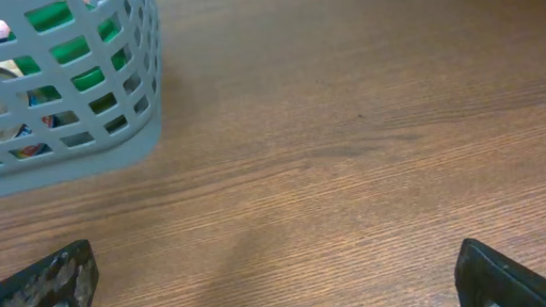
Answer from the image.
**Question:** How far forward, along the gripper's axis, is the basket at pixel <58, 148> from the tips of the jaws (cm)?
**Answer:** approx. 16.2 cm

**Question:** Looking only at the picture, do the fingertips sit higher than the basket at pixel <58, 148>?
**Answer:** no

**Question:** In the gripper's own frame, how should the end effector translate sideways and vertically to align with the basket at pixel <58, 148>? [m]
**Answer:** left 0.171 m, down 0.051 m

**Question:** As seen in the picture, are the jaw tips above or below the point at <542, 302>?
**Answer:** above

